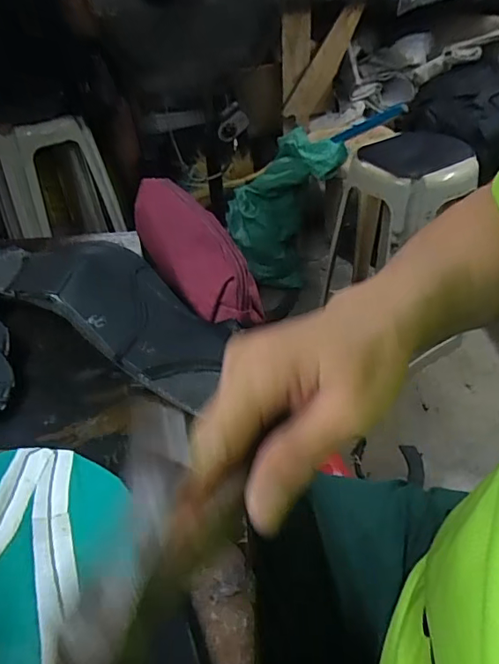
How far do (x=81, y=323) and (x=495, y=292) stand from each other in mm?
311

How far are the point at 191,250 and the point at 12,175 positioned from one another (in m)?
1.370

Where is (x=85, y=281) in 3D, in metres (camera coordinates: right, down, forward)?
(-0.135, -0.041, 0.430)

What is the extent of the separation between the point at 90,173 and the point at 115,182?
83 mm

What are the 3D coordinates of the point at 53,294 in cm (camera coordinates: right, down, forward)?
(-16.2, -3.0, 43.0)

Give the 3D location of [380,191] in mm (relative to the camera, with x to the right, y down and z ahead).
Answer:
(287, -306, 1127)

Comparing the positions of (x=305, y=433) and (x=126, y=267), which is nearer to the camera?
(x=305, y=433)

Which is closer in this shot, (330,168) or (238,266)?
(238,266)

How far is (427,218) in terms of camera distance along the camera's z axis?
3.622 feet

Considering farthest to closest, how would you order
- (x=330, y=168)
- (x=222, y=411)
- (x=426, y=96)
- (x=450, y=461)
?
(x=426, y=96) > (x=330, y=168) > (x=450, y=461) > (x=222, y=411)

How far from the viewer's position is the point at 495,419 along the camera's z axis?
1.254 meters

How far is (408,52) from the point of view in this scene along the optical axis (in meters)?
1.667

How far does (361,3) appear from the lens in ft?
4.987

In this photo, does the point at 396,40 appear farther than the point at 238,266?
Yes

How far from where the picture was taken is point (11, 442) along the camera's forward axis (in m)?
0.389

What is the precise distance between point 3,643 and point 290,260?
1.476m

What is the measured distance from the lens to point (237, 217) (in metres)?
1.650

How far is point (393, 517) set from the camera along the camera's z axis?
41.7 centimetres

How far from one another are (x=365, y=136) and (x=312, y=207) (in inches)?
14.90

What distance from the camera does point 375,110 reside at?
1.720m

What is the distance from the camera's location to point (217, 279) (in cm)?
45.3

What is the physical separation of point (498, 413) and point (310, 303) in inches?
28.47

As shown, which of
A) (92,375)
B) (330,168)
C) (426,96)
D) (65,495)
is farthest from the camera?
(426,96)
